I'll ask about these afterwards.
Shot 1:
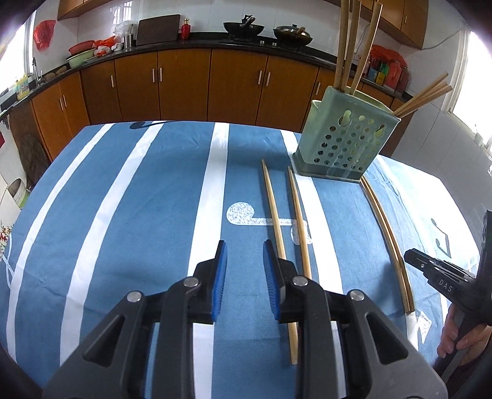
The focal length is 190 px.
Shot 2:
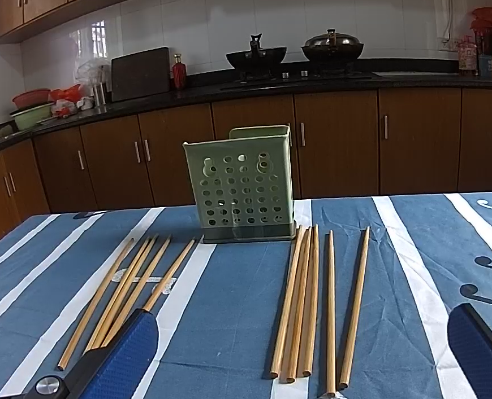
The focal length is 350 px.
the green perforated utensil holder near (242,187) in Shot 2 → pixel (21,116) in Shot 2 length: 229.0 cm
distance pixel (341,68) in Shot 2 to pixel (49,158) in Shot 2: 170.6 cm
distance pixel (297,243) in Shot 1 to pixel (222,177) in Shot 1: 13.0 cm
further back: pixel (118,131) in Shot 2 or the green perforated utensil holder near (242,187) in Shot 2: pixel (118,131) in Shot 2
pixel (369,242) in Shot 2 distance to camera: 42.6 cm
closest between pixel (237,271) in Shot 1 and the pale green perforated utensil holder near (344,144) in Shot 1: pixel (237,271) in Shot 1
